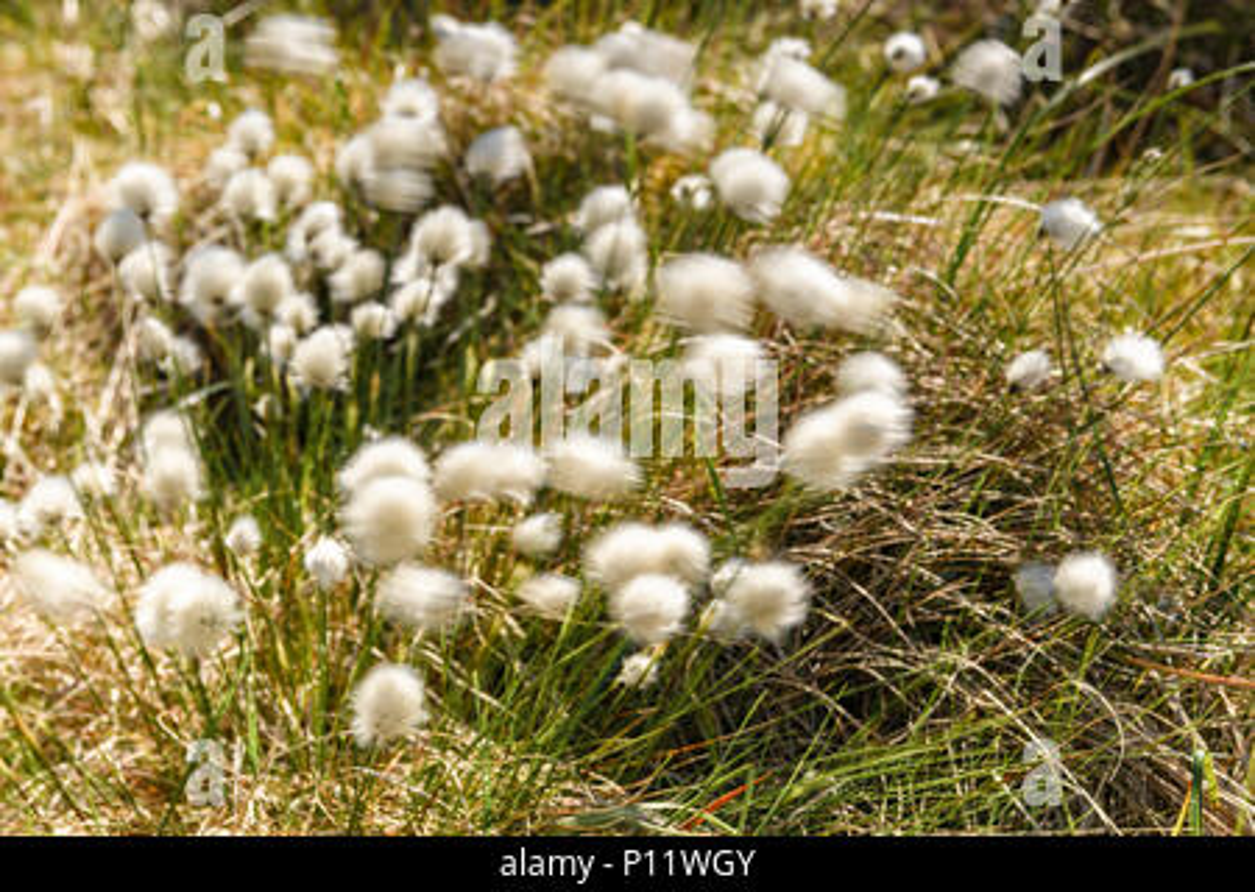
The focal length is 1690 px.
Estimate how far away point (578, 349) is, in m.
0.911
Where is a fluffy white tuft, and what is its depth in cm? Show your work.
Position in the image: (389, 706)
Endpoints: (358, 745), (411, 670)
Size in the image = sqrt((411 - 358)^2 + (745 - 670)^2) = 92 px
Real size ≈ 4.0 cm
Distance from the camera = focal length * real size / size in the image = 1690 * 4.0 / 92 = 73.5 cm
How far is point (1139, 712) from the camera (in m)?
0.829
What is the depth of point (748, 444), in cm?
92.1
